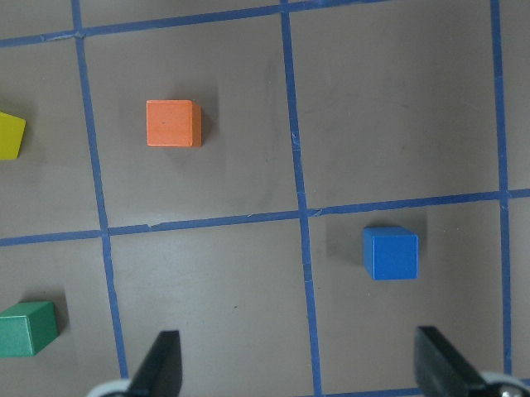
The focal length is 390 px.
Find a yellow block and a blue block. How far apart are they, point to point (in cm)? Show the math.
Yellow block: at (12, 126), depth ≈ 44.1 cm
Blue block: at (389, 247), depth ≈ 41.4 cm
Difference across the image ≈ 44.6 cm
Depth difference = 44.1 − 41.4 = 2.7 cm
Distance = √(difference across the image² + depth difference²) = √(44.6² + 2.7²) = 44.7 cm
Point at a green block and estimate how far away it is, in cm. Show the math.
Position in the image: (28, 326)
Edge pixels: (28, 303), (28, 356)
Span in the image = 356 − 303 = 53 px
Real span ≈ 6.4 cm
Distance = focal length × real span ÷ span in the image = 390 × 6.4 ÷ 53 = 47.1 cm
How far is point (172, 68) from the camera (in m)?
0.449
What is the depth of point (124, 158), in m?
0.463
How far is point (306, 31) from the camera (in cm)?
43.9
